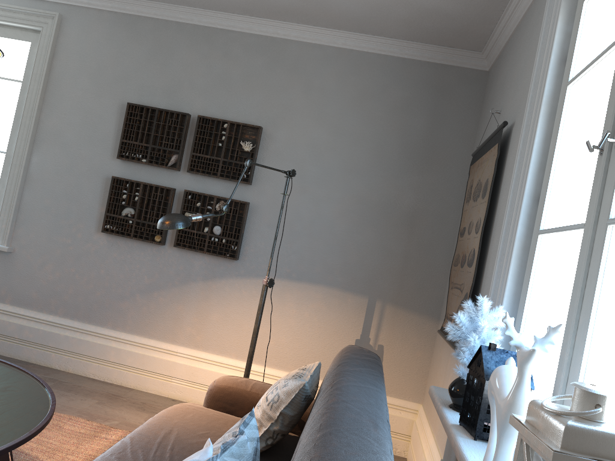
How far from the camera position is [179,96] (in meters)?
3.87

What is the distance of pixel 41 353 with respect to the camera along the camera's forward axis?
384cm

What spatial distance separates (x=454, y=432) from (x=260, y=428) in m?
0.72

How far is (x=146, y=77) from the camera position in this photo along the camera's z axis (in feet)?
12.8

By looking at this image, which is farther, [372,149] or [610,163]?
[372,149]

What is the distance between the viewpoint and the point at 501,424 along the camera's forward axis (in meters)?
1.20

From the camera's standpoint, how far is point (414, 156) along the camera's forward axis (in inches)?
144

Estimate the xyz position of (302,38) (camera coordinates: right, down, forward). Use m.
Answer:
(-0.04, -1.34, 3.77)

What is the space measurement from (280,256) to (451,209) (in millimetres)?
1215

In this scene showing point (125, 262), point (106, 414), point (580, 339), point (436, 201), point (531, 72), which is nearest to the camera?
point (580, 339)

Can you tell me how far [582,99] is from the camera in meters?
1.78

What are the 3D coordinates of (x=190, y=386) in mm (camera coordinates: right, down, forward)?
(-812, 1107, 3703)

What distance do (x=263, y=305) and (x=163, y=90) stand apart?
6.25 feet

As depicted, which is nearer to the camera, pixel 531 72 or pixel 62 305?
pixel 531 72

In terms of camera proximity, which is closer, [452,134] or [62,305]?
[452,134]

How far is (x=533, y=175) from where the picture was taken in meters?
2.04

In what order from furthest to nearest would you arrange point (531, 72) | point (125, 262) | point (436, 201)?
point (125, 262)
point (436, 201)
point (531, 72)

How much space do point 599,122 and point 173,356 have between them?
10.1ft

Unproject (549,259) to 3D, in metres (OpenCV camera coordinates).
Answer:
(0.81, 0.11, 1.78)

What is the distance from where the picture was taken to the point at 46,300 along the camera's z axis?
12.8 feet

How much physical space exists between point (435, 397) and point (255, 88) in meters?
2.57

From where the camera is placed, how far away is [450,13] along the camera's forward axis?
3.12m

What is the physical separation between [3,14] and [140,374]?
2.91m
